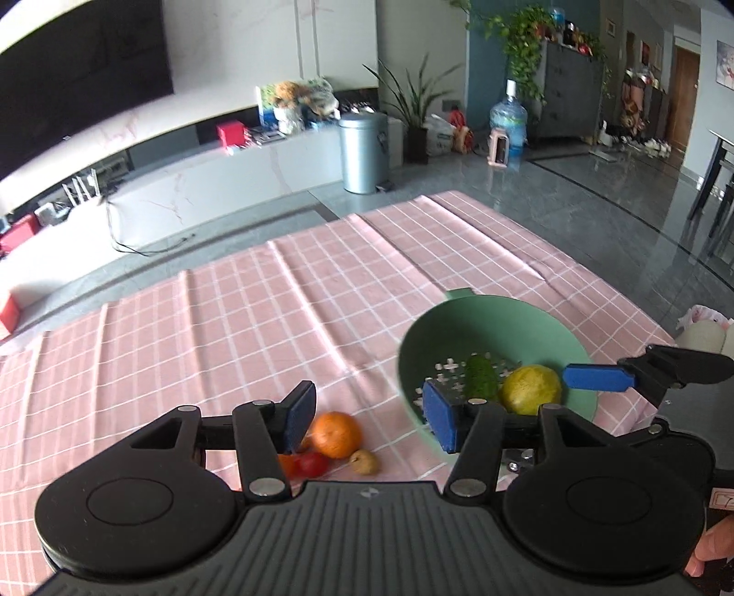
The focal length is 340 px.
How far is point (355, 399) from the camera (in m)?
0.362
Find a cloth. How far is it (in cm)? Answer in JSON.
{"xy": [322, 305], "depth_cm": 48.1}
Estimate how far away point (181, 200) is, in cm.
145.9
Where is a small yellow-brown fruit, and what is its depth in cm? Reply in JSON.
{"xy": [363, 460], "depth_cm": 29.1}
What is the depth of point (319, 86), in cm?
162.8
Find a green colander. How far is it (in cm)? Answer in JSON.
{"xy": [503, 328], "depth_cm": 37.1}
